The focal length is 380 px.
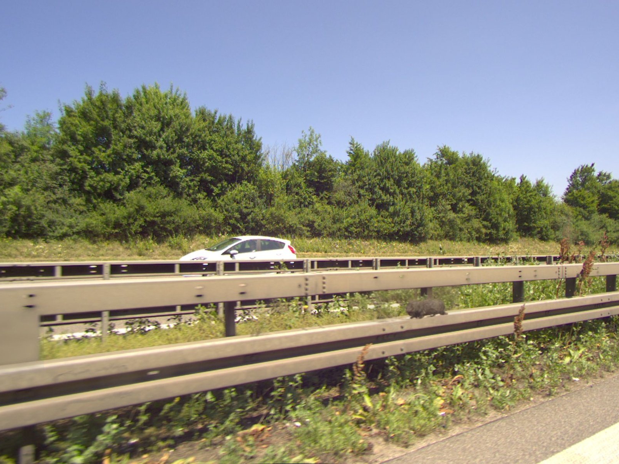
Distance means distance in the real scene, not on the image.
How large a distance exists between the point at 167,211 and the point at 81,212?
499cm

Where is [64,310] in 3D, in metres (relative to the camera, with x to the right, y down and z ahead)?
(-1.47, 0.45, 2.24)

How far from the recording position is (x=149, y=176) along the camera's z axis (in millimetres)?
25280

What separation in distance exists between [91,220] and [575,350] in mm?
23852

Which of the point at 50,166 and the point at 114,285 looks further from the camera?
the point at 50,166

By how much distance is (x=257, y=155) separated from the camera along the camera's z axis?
30701 mm

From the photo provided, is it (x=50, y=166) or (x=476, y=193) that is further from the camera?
(x=476, y=193)

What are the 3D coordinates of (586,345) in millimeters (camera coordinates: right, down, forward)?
(3732, 1469, 5235)

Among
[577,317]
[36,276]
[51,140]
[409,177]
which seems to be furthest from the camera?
[409,177]

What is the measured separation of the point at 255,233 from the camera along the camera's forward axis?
28521 millimetres

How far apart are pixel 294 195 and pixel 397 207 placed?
1027 centimetres

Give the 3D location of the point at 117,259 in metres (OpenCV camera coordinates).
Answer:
(-2.29, 0.31, 4.49)

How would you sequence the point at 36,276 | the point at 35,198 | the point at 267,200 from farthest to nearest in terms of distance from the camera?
1. the point at 267,200
2. the point at 35,198
3. the point at 36,276

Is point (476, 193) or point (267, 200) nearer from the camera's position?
point (267, 200)

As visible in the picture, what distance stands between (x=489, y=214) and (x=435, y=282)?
1690 inches

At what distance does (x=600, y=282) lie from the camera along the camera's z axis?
661 cm

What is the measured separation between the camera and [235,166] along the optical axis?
1145 inches

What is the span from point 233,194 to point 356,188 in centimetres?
1305

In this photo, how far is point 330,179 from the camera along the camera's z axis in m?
34.7

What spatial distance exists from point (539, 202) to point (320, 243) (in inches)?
1781

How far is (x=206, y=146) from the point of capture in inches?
1084

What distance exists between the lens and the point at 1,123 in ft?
76.3

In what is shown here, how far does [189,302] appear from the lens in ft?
8.80
